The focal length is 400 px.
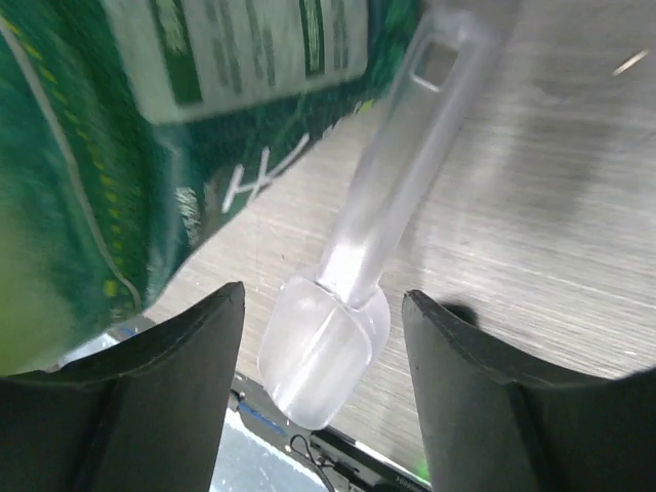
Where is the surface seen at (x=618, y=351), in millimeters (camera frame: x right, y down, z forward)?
(120, 44, 165)

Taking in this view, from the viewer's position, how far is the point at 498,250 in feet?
0.56

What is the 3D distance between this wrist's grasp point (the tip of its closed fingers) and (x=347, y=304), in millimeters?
27

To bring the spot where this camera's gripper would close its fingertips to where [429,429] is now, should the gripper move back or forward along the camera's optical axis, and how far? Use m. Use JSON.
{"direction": "back", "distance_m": 0.040}

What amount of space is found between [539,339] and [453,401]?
0.12m

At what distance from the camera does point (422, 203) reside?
0.587 feet

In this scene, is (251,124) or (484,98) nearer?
(251,124)

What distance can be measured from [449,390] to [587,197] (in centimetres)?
9.4

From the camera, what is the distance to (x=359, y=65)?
121mm

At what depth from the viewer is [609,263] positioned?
5.86 inches

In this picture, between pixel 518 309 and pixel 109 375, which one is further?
pixel 518 309

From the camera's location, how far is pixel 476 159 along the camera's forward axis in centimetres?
15.6

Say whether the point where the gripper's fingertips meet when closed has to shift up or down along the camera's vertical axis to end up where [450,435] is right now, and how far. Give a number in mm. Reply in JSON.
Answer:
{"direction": "down", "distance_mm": 26}

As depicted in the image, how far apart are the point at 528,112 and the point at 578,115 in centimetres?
1.5

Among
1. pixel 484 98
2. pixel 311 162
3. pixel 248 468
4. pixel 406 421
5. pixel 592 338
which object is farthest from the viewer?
pixel 248 468

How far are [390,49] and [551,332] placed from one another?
13.8 centimetres

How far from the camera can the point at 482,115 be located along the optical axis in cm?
14.6

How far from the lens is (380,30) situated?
0.401ft

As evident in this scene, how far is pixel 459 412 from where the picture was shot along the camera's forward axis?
3.37 inches

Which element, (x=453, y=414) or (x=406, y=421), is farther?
(x=406, y=421)

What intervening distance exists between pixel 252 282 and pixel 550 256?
19.7cm

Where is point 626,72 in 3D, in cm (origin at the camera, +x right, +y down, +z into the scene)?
(8.8, -5.1, 11.7)

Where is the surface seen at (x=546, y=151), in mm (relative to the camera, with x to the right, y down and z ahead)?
(76, -33, 140)

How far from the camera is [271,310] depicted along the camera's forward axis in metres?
0.30

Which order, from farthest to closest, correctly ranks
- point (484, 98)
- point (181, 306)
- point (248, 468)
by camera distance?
point (248, 468) → point (181, 306) → point (484, 98)

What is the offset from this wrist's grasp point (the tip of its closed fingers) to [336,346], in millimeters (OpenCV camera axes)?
(6, 27, 30)

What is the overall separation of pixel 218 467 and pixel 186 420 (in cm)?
62.7
